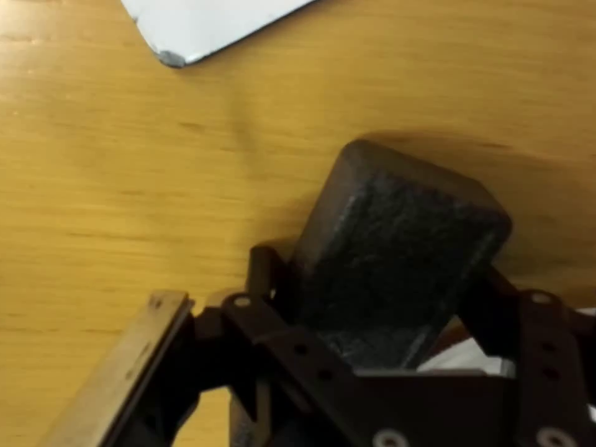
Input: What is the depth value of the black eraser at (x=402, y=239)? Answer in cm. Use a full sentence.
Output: The distance between the lens and the black eraser at (x=402, y=239) is 12.9 cm.
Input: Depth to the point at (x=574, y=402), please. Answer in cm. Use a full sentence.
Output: The camera sees the point at (x=574, y=402) at a depth of 7.8 cm.
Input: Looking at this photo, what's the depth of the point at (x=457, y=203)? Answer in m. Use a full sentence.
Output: From the lens, the point at (x=457, y=203) is about 0.125 m away.
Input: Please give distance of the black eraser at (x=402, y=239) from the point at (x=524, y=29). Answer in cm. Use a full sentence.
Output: A string stretched from the black eraser at (x=402, y=239) to the point at (x=524, y=29) would measure 7.0 cm.
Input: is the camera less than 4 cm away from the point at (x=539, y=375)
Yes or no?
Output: no
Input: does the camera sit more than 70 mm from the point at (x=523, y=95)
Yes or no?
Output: yes
